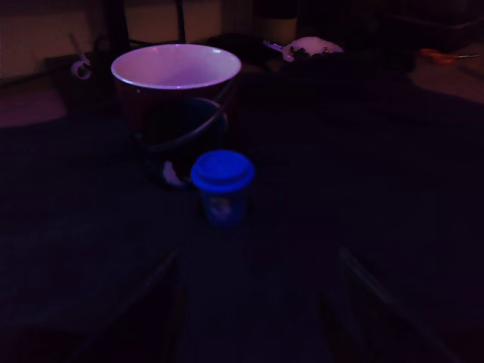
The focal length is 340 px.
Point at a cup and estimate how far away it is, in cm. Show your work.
Pixel: (222, 173)
Endpoints: (223, 150), (223, 227)
Size in pixels = 227 − 150 = 77 px
True size ≈ 4.7 cm
Distance = focal length × true size ÷ size in pixels = 340 × 4.7 ÷ 77 = 20.8 cm
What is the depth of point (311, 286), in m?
0.175
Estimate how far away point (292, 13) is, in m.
0.498
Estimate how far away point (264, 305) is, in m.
0.167
